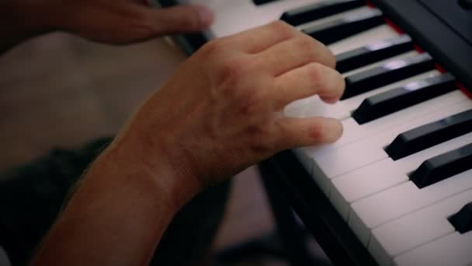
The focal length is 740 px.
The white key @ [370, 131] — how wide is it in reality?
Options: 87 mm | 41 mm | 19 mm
19 mm
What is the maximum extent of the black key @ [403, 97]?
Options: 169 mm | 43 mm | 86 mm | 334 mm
86 mm
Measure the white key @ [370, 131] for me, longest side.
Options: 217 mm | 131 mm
131 mm
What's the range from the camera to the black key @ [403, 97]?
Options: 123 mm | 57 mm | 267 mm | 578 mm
578 mm
